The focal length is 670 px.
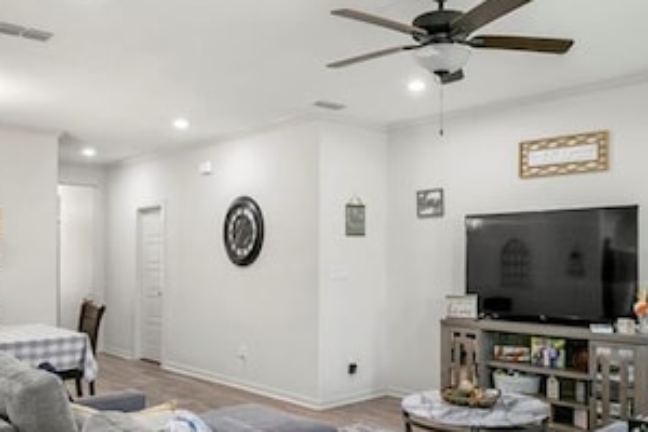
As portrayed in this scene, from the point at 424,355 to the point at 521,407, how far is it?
2.28m

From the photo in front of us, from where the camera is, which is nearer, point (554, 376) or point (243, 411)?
point (243, 411)

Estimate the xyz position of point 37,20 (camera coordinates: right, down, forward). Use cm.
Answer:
(-151, -103, 366)

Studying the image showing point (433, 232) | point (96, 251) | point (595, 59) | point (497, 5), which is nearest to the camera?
point (497, 5)

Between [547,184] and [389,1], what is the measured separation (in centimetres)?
250

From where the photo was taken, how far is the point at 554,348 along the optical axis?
15.8 ft

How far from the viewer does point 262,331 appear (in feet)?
21.1

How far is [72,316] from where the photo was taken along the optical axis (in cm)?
935

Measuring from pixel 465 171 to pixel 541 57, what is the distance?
5.50ft

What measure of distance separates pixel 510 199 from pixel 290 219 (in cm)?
199

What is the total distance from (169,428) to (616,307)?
336 centimetres

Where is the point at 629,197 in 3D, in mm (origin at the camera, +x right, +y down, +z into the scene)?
(2192, -127, 4723)

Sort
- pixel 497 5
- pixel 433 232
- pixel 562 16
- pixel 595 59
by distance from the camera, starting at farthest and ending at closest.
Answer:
1. pixel 433 232
2. pixel 595 59
3. pixel 562 16
4. pixel 497 5

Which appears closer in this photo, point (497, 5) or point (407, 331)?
point (497, 5)

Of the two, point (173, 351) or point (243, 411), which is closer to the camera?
point (243, 411)

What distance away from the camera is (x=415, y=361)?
19.9 feet

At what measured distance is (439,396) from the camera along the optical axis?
3915mm

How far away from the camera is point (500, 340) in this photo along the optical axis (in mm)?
5174

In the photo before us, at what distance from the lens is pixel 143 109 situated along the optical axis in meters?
5.77

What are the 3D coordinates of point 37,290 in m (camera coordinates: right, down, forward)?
(-2.80, 0.74, 6.67)

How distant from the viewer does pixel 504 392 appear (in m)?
4.26

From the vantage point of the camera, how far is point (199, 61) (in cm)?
440

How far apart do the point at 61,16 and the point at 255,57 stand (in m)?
1.18
